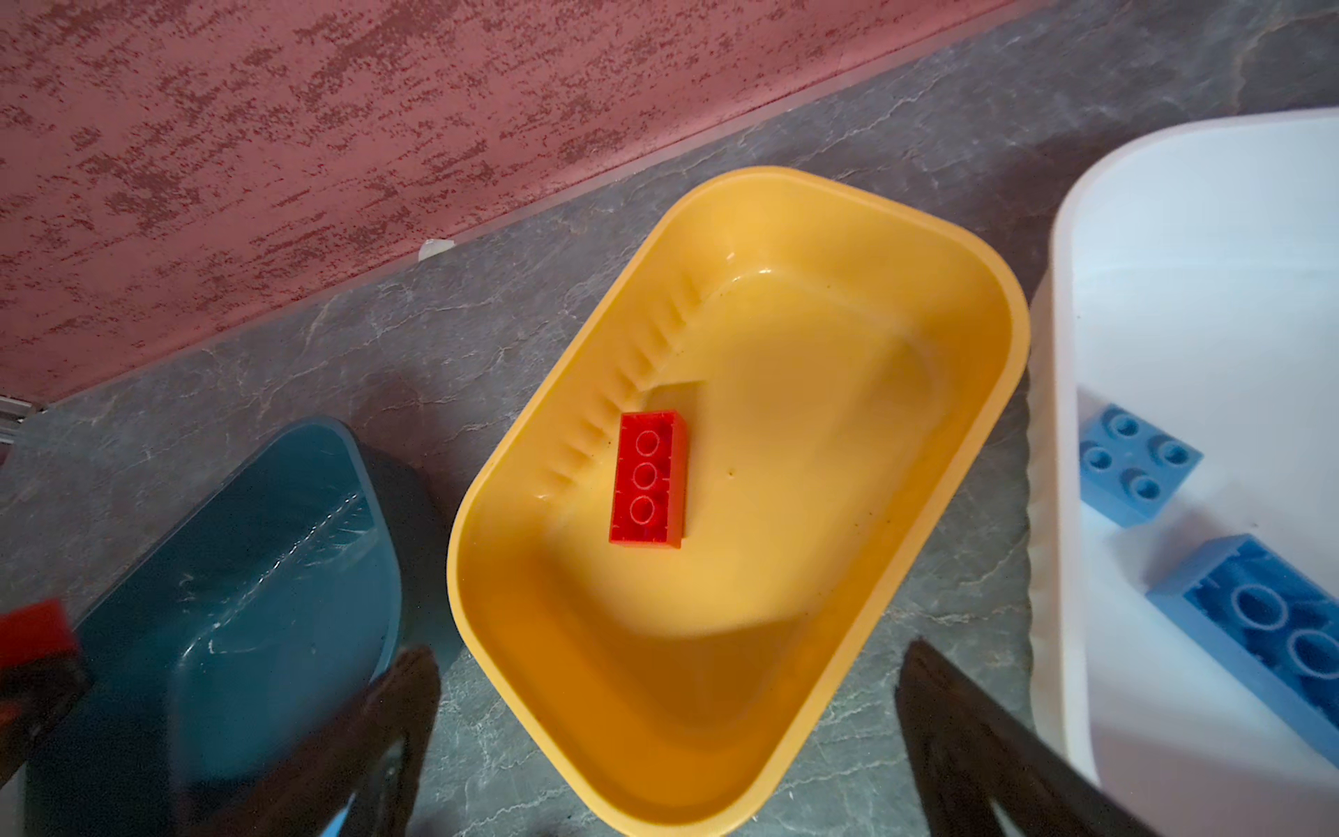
estimated depth of the yellow tub @ <806, 315> (millimetres)	259
object width the yellow tub @ <806, 315> (millimetres)	163
real length of the yellow tub @ <806, 315> (millimetres)	243
range to the blue lego @ <1137, 463> (millimetres)	177
real distance the red lego @ <653, 434> to the yellow tub @ <806, 315> (millimetres)	104
width of the red lego @ <653, 434> in scene (millimetres)	37
